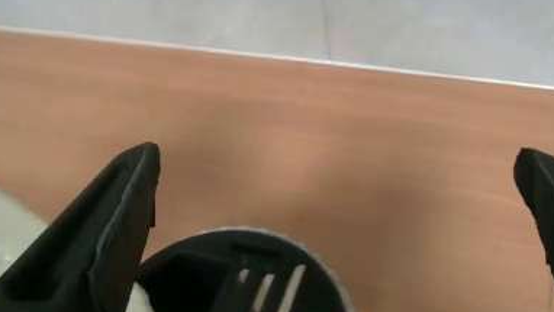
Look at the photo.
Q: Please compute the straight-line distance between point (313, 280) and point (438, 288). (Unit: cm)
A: 24.1 centimeters
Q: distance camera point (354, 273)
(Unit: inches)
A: 18.3 inches
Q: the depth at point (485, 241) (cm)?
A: 46.3 centimeters
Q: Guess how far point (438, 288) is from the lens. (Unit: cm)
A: 44.0 centimeters
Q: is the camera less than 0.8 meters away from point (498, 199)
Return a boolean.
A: true
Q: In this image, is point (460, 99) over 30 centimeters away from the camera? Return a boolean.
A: true
